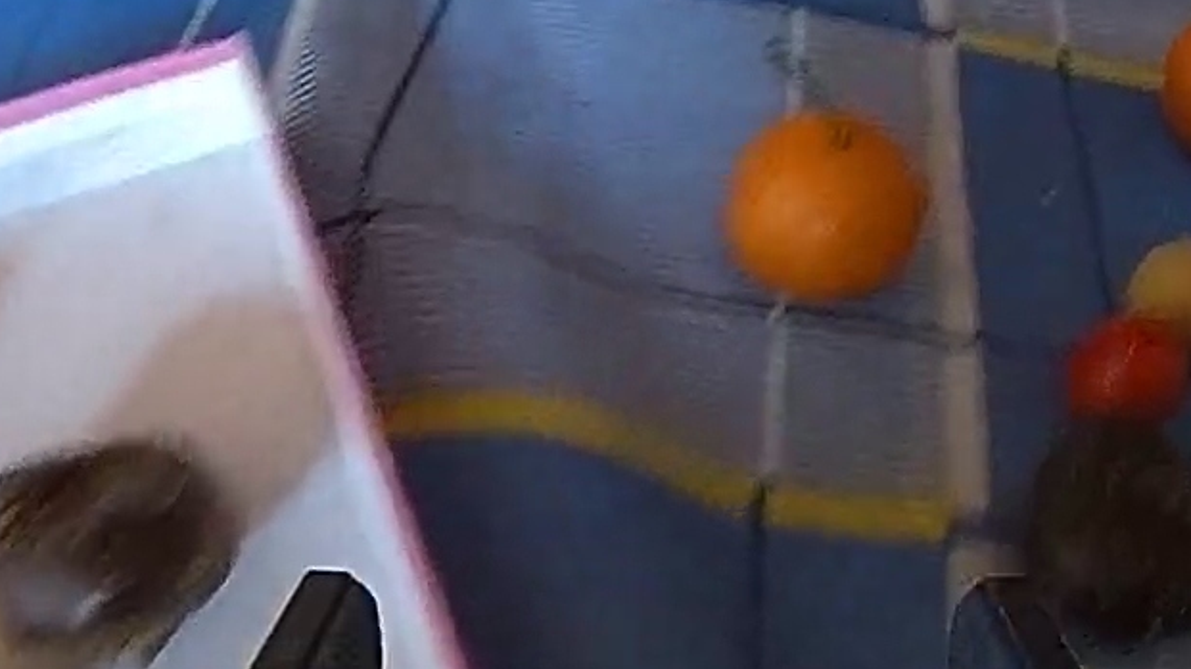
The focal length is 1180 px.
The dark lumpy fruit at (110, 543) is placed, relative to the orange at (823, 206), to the left in this shot.
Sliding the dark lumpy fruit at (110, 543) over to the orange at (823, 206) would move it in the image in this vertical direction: up.
